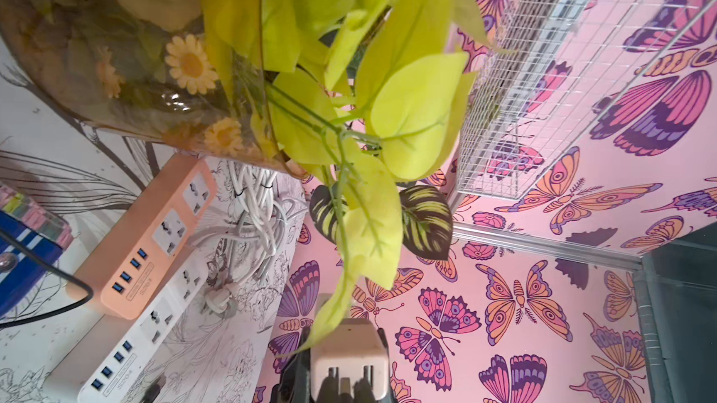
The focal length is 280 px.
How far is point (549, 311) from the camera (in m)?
0.740
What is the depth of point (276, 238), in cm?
53.9
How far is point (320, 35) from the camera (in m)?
0.143
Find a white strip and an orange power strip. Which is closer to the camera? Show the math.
White strip: at (38, 238), depth ≈ 16.5 cm
Orange power strip: at (124, 270), depth ≈ 22.9 cm
Compare the depths: 16.5 < 22.9
Closer: white strip
